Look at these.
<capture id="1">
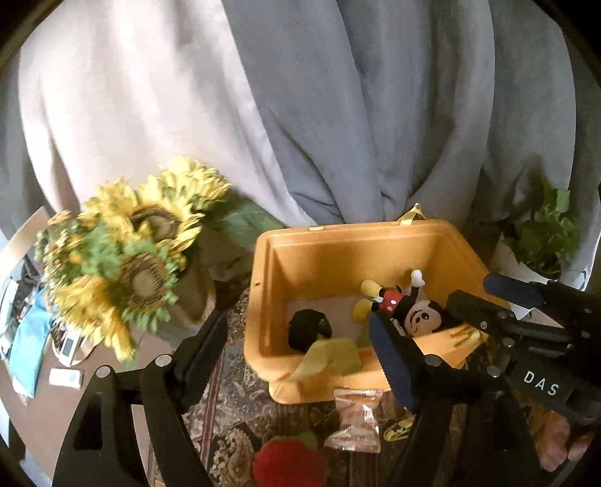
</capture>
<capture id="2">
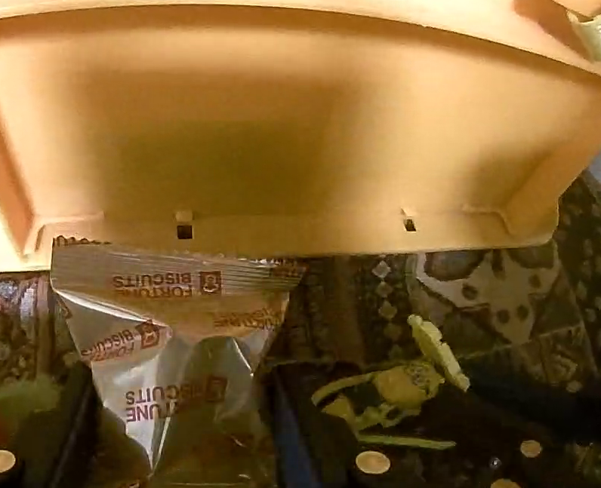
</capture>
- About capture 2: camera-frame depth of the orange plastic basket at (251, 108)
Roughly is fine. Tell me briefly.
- Roughly 13 centimeters.
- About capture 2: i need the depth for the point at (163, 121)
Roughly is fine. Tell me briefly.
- Approximately 13 centimeters.
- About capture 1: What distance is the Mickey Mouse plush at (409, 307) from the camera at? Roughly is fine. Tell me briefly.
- 30 centimeters from the camera.
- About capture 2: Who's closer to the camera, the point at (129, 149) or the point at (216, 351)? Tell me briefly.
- The point at (216, 351) is nearer the lens.
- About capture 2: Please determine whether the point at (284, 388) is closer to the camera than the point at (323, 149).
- Yes
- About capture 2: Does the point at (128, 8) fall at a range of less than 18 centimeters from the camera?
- Yes
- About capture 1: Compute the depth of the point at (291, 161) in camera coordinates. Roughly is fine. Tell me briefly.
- About 36 centimeters.
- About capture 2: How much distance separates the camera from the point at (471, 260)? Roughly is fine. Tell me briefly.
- Depth: 22 centimeters.
